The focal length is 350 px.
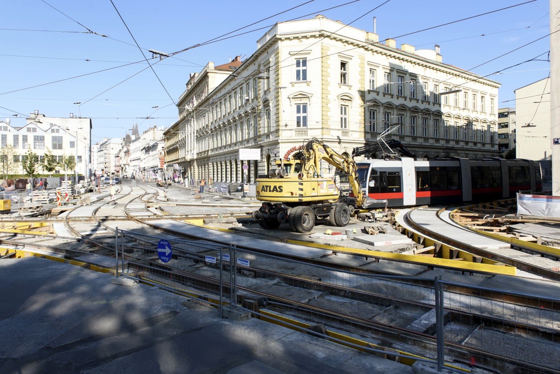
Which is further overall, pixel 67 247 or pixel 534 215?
pixel 534 215

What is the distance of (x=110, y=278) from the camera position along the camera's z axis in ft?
22.5

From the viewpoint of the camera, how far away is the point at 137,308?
5.29m

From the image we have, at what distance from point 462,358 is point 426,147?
3813 cm

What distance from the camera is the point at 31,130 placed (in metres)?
69.4

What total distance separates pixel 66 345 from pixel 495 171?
28.1 meters

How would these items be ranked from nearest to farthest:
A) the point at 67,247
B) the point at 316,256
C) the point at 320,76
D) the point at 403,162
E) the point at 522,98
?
1. the point at 316,256
2. the point at 67,247
3. the point at 403,162
4. the point at 320,76
5. the point at 522,98

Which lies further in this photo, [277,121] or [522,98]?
[522,98]

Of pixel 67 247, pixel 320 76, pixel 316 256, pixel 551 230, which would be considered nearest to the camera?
pixel 316 256

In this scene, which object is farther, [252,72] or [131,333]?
[252,72]

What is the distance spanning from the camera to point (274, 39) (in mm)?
30297

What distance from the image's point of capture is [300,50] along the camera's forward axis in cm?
2981

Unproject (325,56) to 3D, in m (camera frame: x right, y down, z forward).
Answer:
(3.65, -10.55, 28.61)

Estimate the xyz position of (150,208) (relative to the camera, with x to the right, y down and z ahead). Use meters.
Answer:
(-8.14, 1.37, 22.39)

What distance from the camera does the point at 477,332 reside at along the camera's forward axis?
4.55 meters

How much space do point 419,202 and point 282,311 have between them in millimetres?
18088

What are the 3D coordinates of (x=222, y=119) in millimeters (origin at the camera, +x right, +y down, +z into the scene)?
(-7511, -8872, 46344)

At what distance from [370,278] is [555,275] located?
4096mm

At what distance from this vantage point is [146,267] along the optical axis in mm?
7016

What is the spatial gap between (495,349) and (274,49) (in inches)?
1193

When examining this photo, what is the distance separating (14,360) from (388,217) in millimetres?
15279

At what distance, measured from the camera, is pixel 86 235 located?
12.6m

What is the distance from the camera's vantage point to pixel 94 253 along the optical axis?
9.68 meters
